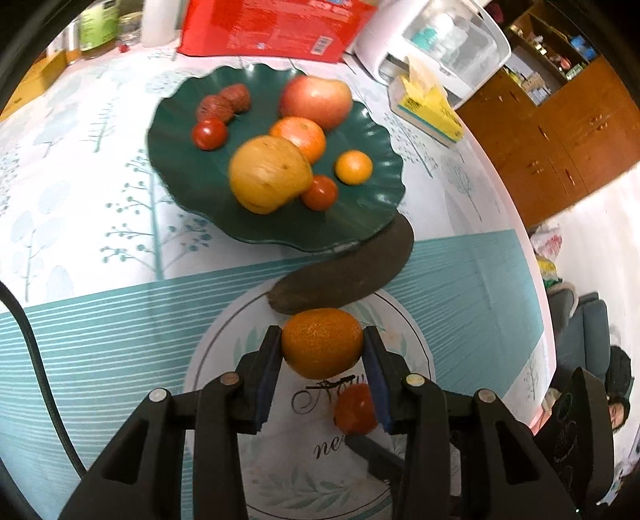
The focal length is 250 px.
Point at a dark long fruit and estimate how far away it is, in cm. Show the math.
Location: (348, 275)
Opposite edges: (334, 254), (359, 300)
Apparent size = √((359 − 334)² + (300 − 254)²) = 52 px
True size ≈ 3.4 cm
Distance = focal length × true size ÷ apparent size = 250 × 3.4 ÷ 52 = 16.3 cm
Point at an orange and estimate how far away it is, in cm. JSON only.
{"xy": [322, 348], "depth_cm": 10.1}
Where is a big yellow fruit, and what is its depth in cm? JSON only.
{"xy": [270, 178], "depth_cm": 13.6}
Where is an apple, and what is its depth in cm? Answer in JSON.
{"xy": [315, 100], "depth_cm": 17.1}
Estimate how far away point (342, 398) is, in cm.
13.8
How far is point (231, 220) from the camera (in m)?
0.14
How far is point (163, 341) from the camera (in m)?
0.12
